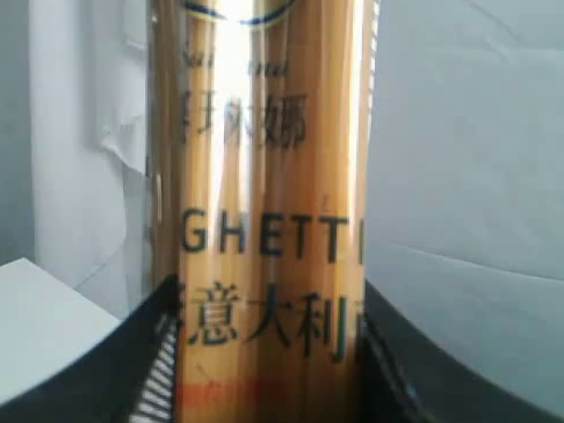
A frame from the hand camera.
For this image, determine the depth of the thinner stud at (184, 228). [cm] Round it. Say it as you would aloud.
thinner stud not found
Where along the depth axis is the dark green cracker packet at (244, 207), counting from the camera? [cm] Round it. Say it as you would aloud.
not in frame
